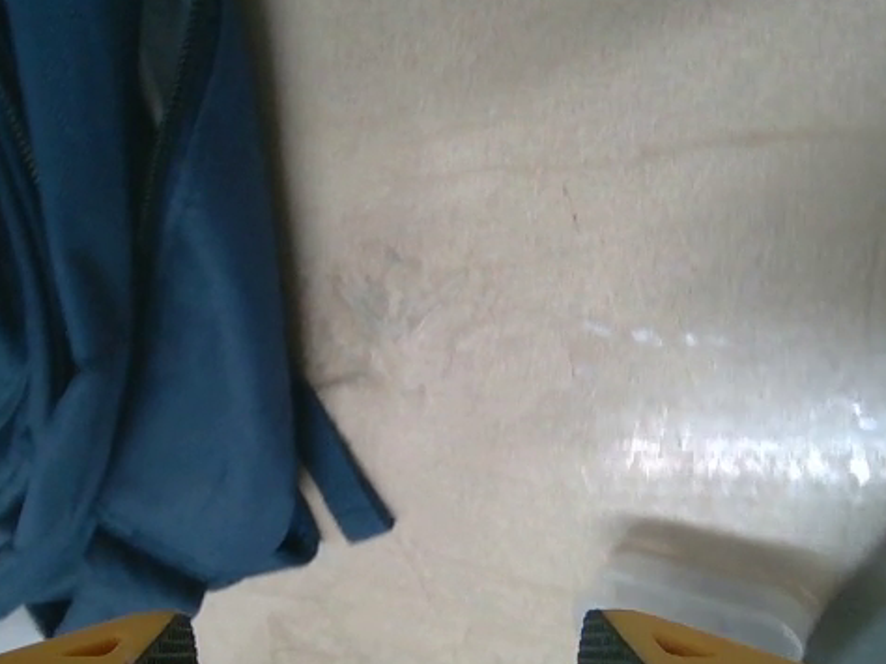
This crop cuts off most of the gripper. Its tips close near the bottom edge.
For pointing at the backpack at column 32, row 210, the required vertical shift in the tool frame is up.
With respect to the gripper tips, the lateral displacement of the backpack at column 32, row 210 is 7.8cm to the left.
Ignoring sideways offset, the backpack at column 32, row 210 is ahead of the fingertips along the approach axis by 8.8cm.
